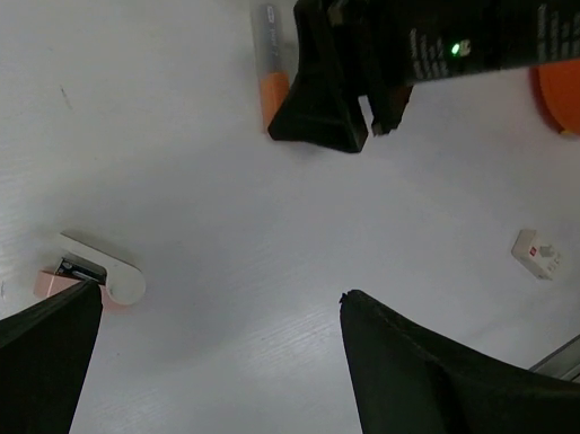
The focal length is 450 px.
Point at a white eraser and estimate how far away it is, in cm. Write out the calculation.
Position in the image: (537, 255)
Edge pixels: (525, 266), (548, 242)
Apparent span = sqrt((548 - 525)^2 + (266 - 242)^2) = 33 px
Actual span: about 3.5 cm
Distance = focal length * actual span / apparent span = 450 * 3.5 / 33 = 47.7 cm
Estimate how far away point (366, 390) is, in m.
0.119
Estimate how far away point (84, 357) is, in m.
0.138
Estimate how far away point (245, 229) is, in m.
0.347
